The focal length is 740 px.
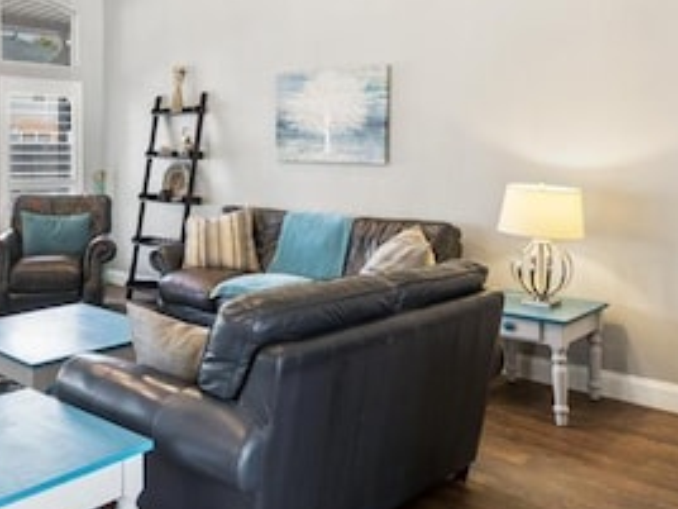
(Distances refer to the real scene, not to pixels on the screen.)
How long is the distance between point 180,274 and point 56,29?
3115 mm

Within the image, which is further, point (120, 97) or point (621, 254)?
point (120, 97)

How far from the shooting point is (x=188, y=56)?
640 cm

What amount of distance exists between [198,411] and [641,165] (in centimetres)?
315

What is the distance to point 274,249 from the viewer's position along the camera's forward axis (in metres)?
5.64

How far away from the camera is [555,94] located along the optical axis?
4.72m

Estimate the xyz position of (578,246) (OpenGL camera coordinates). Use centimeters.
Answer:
(133, 8, -479)

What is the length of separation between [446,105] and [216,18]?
2.27 m

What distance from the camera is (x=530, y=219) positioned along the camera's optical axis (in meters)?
4.30

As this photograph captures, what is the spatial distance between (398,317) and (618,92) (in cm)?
252

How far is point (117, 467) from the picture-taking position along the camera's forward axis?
2084 millimetres

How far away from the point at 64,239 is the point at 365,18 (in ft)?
9.70

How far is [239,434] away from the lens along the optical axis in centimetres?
224

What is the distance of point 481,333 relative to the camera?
3.19 meters

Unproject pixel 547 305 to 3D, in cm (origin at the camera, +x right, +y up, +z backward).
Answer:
(106, -24, -441)

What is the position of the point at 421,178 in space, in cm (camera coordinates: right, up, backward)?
(52, 53, -527)

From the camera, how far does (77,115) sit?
22.6ft

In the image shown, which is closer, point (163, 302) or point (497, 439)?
point (497, 439)

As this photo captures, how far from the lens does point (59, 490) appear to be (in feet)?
6.29

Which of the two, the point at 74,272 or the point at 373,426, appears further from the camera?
the point at 74,272

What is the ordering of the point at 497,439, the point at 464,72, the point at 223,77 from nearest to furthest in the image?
the point at 497,439, the point at 464,72, the point at 223,77

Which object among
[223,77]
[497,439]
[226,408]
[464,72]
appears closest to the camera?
[226,408]

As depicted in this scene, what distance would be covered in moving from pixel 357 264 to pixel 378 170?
734 mm
